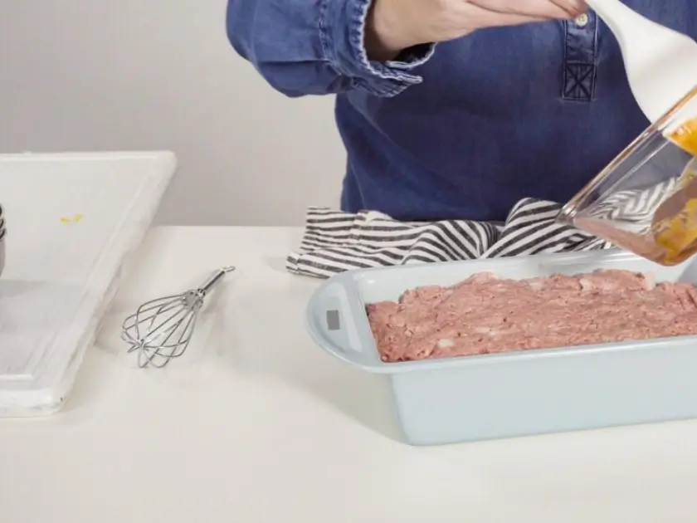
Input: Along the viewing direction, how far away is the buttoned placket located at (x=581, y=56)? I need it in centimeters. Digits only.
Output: 118.5
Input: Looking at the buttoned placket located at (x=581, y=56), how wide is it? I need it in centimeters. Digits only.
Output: 2.5
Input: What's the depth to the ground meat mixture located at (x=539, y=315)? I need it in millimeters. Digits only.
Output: 978
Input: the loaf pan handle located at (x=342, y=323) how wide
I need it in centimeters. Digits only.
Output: 3.7
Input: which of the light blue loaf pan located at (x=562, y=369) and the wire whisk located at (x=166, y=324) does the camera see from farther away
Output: wire whisk
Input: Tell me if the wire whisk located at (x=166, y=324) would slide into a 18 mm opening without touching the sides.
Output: no
